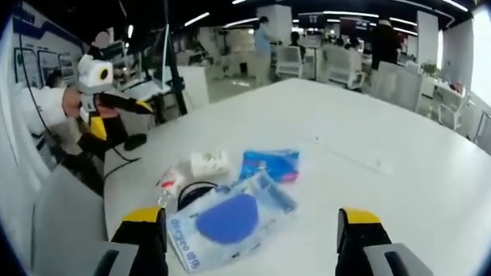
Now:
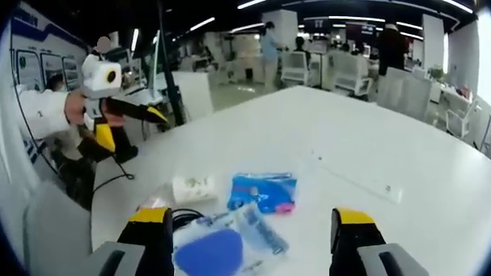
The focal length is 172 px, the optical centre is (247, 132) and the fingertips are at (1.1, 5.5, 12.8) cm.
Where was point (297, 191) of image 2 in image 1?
[300, 163]
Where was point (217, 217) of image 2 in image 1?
[234, 184]
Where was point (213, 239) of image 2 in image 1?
[231, 203]
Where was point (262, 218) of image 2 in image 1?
[273, 183]
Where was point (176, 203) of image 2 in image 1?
[194, 177]
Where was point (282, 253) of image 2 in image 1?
[292, 212]
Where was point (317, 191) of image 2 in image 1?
[317, 163]
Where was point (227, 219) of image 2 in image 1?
[242, 186]
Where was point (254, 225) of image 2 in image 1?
[266, 189]
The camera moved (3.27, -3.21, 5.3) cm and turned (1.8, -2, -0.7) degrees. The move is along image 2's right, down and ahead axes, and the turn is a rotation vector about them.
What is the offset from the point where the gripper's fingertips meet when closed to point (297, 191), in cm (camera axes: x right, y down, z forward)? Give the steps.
Same point in image 1: (300, 163)
Lens distortion: too large to triangulate
Estimated depth ~ 33.1 cm
Right of the camera ~ 10.4 cm
Down from the camera ~ 12.2 cm
Offset = (right, down, depth) - fingertips = (10.4, 12.2, 33.1) - (1.1, 5.5, 12.8) = (9.3, 6.7, 20.3) cm
Between the fingers? no
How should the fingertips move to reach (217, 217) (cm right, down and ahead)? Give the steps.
Same point in image 1: (234, 184)
Lens distortion: too large to triangulate
Estimated depth ~ 25.5 cm
Right of the camera ~ -4.9 cm
Down from the camera ~ 13.9 cm
Offset = (right, down, depth) - fingertips = (-4.9, 13.9, 25.5) - (1.1, 5.5, 12.8) = (-6.0, 8.4, 12.7) cm
Between the fingers? no
